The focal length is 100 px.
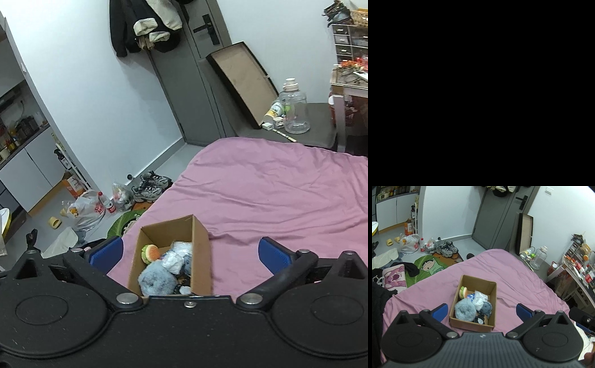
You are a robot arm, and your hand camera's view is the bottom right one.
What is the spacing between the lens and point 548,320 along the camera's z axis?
7.8cm

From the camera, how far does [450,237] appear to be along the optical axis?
4.765 feet

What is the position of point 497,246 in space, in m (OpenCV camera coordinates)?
(0.219, -0.493, 1.479)

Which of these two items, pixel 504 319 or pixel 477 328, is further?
pixel 504 319

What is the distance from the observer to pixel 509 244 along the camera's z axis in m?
1.32

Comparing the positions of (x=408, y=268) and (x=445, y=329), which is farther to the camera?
(x=408, y=268)

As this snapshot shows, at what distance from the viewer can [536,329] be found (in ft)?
0.20

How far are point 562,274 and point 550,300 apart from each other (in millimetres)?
509

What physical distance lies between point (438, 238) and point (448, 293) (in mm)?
1155

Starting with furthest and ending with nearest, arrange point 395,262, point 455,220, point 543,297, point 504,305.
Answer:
point 455,220
point 395,262
point 543,297
point 504,305

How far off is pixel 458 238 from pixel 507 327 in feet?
5.04

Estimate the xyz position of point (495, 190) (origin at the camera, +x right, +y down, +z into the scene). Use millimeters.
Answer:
(161, -1101, 934)

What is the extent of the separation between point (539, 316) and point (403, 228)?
2.33 m

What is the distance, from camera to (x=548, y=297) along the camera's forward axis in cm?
58.7

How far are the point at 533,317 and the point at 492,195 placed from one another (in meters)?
1.62

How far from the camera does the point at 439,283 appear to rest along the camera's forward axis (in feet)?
1.53

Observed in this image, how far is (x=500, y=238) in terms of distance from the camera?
1.38 metres

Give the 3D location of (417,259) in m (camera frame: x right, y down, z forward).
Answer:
(-0.813, -0.251, 1.086)

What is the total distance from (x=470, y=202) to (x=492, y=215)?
38.2 cm

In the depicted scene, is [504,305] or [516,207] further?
[516,207]

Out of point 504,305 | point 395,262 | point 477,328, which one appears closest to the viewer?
point 477,328

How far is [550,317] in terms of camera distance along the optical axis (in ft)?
0.25

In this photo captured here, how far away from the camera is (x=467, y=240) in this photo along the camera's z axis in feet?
5.53
